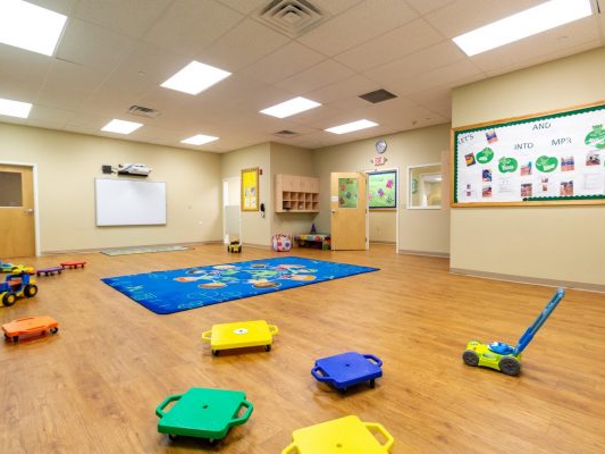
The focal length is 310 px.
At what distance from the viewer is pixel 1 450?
1306mm

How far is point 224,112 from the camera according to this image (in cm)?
610

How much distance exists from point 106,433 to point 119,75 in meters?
4.64

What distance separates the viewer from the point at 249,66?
13.8 ft

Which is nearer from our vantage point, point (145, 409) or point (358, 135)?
point (145, 409)

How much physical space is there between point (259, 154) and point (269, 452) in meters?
8.18

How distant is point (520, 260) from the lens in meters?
4.19

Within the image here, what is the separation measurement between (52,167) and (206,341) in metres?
7.43

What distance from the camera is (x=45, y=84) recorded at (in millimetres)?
4852

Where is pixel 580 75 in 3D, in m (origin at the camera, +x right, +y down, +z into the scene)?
(3.40, -1.85, 3.69)

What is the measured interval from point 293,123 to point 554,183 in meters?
4.79

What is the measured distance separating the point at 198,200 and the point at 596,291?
9282 mm

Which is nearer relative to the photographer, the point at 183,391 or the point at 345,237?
the point at 183,391

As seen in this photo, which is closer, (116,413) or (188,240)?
(116,413)

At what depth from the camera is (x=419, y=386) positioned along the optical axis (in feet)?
5.59

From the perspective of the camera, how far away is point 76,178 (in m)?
7.77

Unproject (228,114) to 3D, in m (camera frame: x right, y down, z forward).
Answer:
(-1.42, -2.19, 6.16)

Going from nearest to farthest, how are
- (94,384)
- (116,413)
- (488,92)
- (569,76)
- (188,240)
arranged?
(116,413) < (94,384) < (569,76) < (488,92) < (188,240)

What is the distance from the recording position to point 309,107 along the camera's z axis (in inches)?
230

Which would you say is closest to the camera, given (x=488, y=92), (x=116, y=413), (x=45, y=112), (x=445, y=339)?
(x=116, y=413)

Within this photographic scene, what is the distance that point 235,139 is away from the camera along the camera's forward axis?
8.25 m

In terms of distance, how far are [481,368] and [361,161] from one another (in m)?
6.98

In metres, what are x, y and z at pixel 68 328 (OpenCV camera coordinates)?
(-1.95, 0.85, 2.71)
